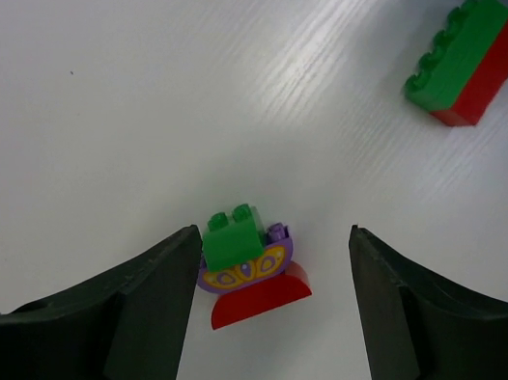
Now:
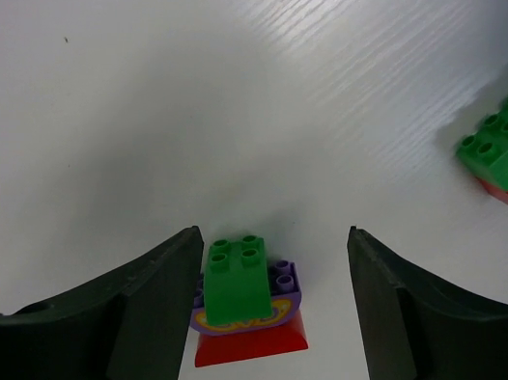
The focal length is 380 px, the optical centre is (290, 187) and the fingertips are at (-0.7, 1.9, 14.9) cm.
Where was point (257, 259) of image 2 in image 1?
[247, 213]
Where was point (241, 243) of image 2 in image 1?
[235, 208]
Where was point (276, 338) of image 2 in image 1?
[280, 287]
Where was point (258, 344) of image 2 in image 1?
[265, 297]
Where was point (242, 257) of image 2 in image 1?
[235, 213]
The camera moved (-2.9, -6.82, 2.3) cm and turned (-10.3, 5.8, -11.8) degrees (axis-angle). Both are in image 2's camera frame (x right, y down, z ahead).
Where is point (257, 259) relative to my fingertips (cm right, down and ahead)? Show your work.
In image 1: (247, 213)
Lens distortion: small
With the camera's turn undone = (247, 213) rotated by (10.3, -5.8, 11.8) degrees = (210, 131)
Parallax in y = 131 - 259 = -128 px
Pixels from centre = 131 - 187 = -56 px
Depth = (focal length * move down - pixels from centre * move ahead) / parallax = (380 * (-6.82) - (-56) * 2.3) / (-128) = (-2591.6 - (-128.8)) / (-128) = -2462.8 / (-128) = 19.2 cm
Right of the camera = (x - centre x) * depth / focal length = (257 - 290) * 19.2 / 380 = -1.7 cm
Down from the camera = (y - centre y) * depth / focal length = (259 - 187) * 19.2 / 380 = 3.6 cm
Offset = (right, down, depth) - fingertips = (-1.7, 3.6, 19.2) - (-0.7, 1.9, 14.9) = (-1.0, 1.7, 4.3) cm
Between the fingers? no
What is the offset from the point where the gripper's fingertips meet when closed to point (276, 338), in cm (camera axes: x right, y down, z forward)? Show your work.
In image 1: (280, 287)
Lens distortion: small
With the camera's turn undone = (280, 287) rotated by (10.3, -5.8, 11.8) degrees = (229, 210)
Parallax in y = 210 - 338 = -128 px
Pixels from centre = 210 - 187 = 23 px
Depth = (focal length * move down - pixels from centre * move ahead) / parallax = (380 * (-6.82) - 23 * 2.3) / (-128) = (-2591.6 - 52.9) / (-128) = -2644.5 / (-128) = 20.7 cm
Right of the camera = (x - centre x) * depth / focal length = (276 - 290) * 20.7 / 380 = -0.8 cm
Down from the camera = (y - centre y) * depth / focal length = (338 - 187) * 20.7 / 380 = 8.2 cm
Offset = (right, down, depth) - fingertips = (-0.8, 8.2, 20.7) - (-0.7, 1.9, 14.9) = (-0.1, 6.3, 5.8) cm
Between the fingers? no
